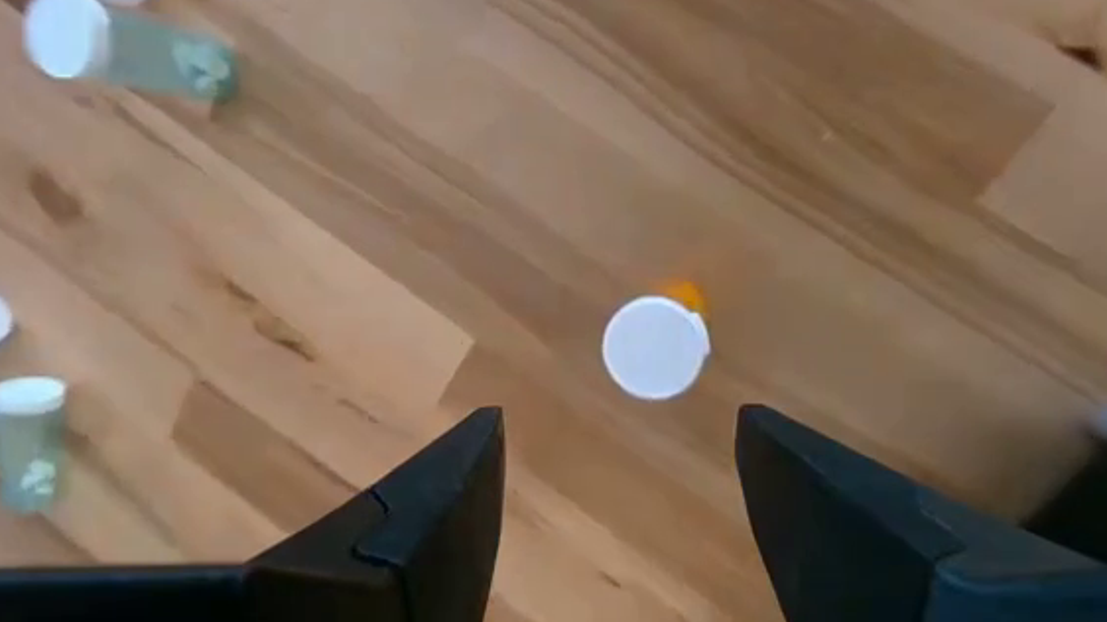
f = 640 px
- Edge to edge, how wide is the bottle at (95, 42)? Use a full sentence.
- Width-wise, the bottle at (95, 42) comes in at 2.4 centimeters.
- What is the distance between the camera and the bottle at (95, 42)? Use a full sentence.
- The depth at the bottle at (95, 42) is 19.7 centimeters.
